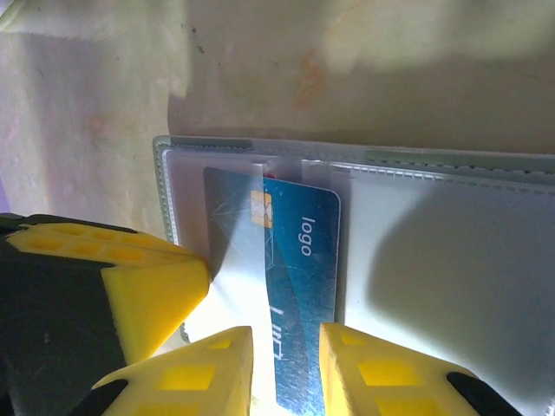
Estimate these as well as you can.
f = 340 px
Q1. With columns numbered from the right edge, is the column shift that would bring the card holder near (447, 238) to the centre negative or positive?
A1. Positive

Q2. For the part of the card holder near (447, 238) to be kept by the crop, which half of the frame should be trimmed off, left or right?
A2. Left

